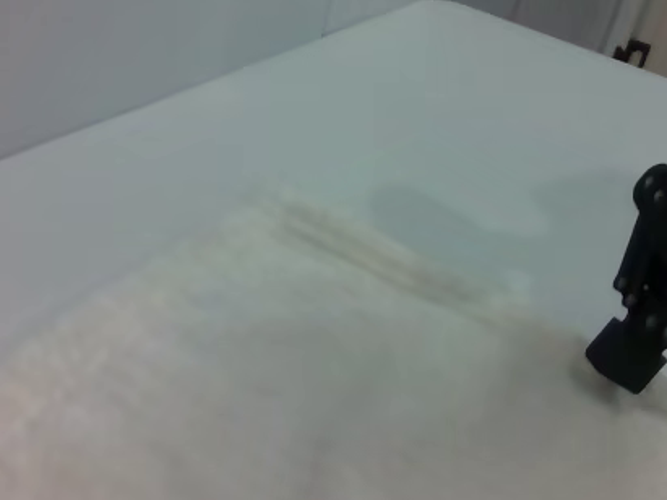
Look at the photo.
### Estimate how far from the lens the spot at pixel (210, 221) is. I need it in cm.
42.2

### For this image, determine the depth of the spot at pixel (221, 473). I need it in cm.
30.1

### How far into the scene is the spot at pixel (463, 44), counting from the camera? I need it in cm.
69.2

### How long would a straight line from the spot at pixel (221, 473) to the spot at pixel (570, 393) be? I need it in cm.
13.9

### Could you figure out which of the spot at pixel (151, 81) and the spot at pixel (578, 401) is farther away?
spot at pixel (151, 81)

